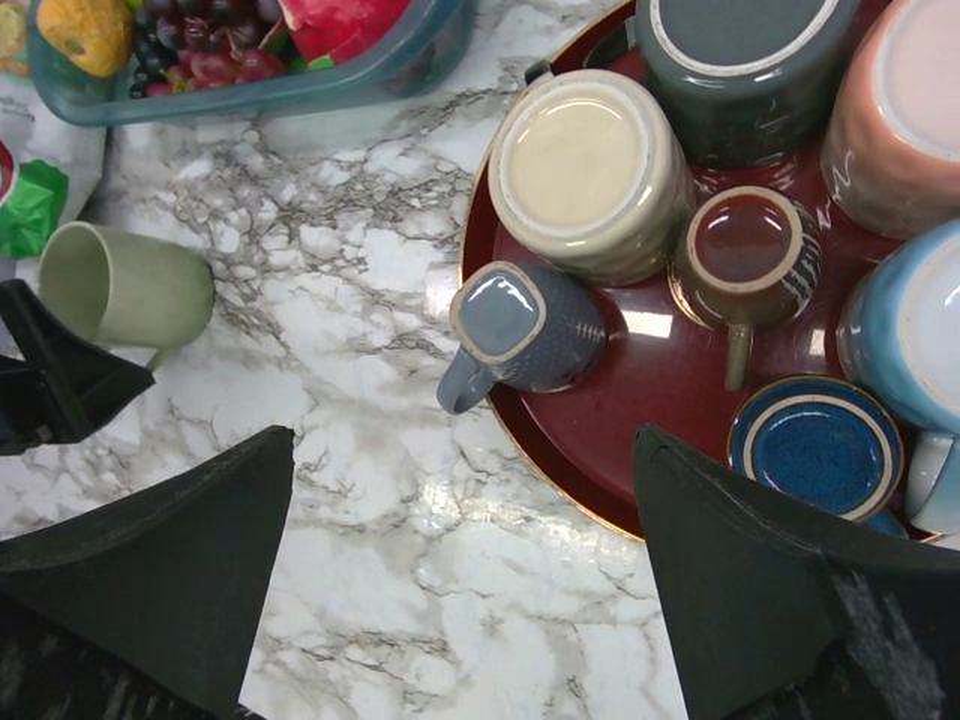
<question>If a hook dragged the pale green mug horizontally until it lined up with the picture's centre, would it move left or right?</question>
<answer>right</answer>
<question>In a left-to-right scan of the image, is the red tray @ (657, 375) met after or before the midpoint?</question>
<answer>after</answer>
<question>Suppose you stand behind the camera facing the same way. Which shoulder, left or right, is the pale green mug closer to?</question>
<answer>left</answer>
